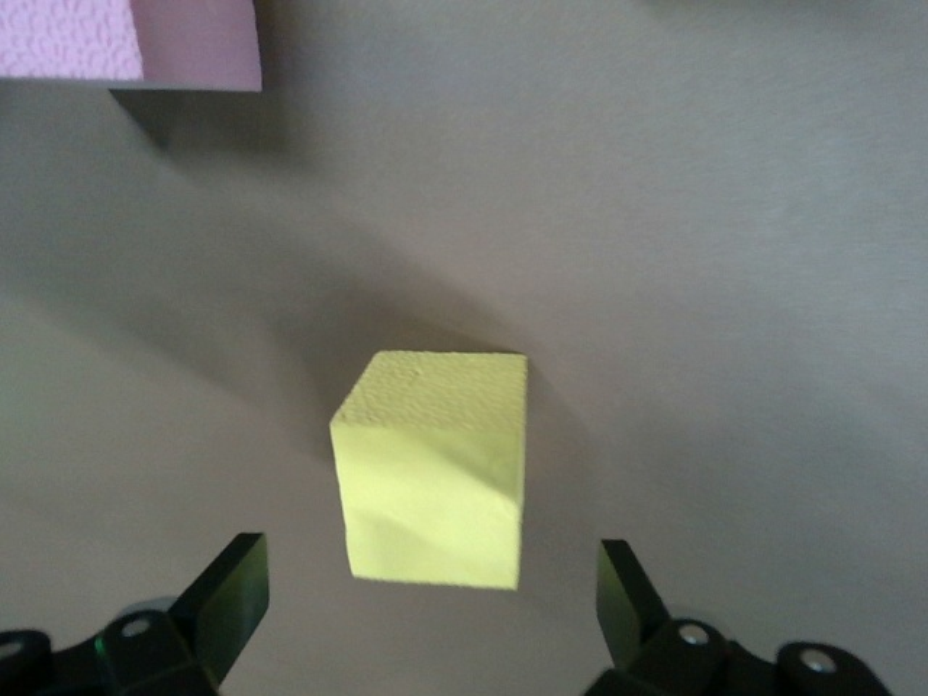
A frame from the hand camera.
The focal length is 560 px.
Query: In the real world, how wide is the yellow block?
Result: roughly 2.3 inches
